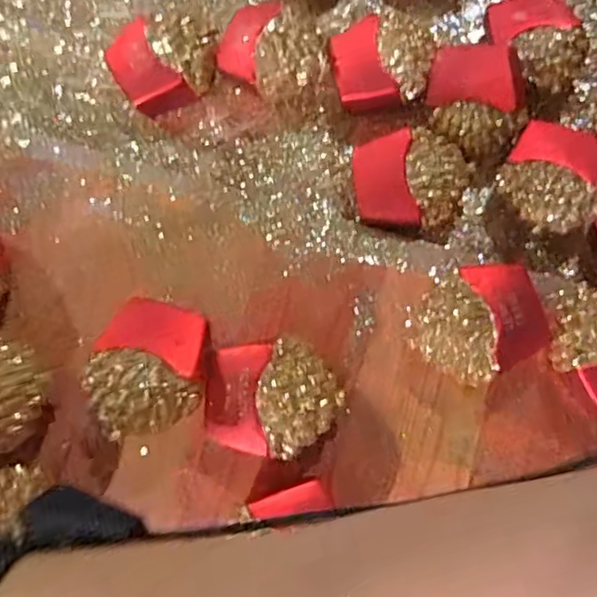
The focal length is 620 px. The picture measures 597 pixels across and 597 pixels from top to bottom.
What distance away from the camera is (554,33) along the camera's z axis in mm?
435

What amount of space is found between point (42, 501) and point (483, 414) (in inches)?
10.58

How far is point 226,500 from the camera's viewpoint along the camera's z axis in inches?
16.68

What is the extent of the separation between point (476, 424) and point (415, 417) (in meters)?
0.04

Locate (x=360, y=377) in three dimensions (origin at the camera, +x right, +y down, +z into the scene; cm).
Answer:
(4.4, 5.3, 43.3)

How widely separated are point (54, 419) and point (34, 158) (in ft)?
0.64

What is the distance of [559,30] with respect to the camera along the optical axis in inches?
17.11

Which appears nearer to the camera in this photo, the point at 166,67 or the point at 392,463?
the point at 392,463

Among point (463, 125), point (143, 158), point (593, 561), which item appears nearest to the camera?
point (593, 561)

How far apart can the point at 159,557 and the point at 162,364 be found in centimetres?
13.4

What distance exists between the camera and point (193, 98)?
50.1 cm

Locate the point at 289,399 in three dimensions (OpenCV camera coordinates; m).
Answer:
(-0.005, 0.061, 0.397)

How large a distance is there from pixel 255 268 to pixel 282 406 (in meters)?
0.11

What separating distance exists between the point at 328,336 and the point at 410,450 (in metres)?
0.09

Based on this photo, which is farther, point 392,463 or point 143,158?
point 143,158

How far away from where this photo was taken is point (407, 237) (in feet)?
1.46

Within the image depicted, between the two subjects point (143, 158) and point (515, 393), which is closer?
point (515, 393)

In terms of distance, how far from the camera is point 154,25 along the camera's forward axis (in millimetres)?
468

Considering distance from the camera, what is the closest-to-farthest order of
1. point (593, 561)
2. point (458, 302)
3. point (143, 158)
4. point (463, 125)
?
point (593, 561) < point (458, 302) < point (463, 125) < point (143, 158)

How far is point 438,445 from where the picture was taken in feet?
1.39

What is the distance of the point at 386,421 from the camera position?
0.43m

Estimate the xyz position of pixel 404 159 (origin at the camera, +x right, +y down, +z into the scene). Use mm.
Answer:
(76, -100, 434)

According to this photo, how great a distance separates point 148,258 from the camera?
0.46 m
